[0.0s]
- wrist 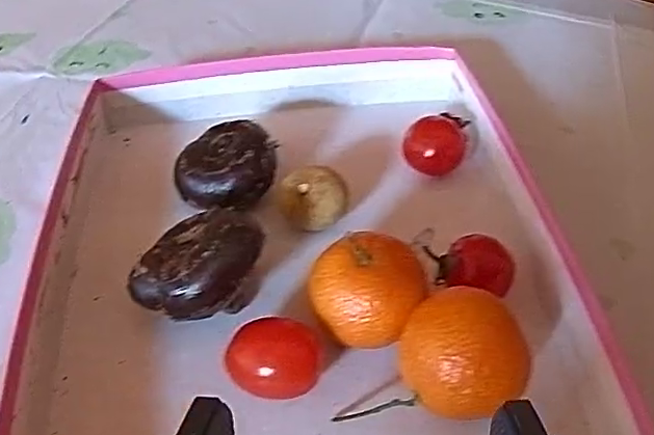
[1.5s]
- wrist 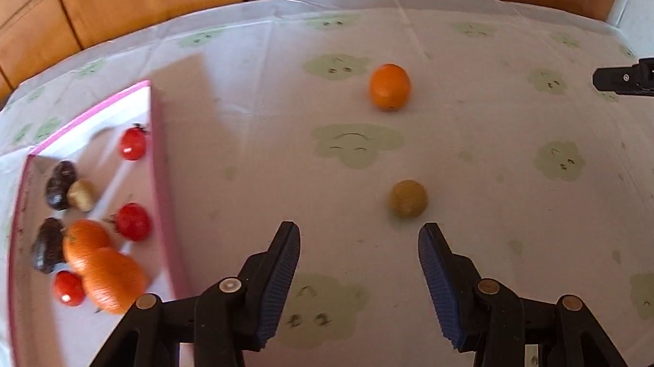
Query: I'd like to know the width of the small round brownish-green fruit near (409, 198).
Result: 2.5cm.
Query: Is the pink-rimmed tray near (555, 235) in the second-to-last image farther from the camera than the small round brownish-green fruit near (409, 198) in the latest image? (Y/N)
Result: Y.
